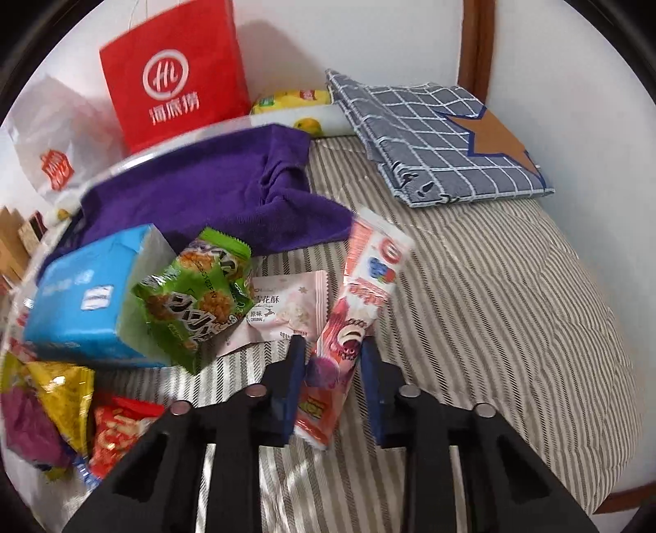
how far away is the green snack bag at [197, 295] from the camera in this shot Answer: roughly 11.9 cm
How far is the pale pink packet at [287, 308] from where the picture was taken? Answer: roughly 15.3 cm
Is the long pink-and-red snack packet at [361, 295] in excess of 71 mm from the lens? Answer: yes
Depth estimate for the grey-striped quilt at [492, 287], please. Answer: roughly 16.5 cm
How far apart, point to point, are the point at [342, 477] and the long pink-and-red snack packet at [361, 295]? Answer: roughly 9.3 cm
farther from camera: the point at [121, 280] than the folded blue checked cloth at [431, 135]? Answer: no
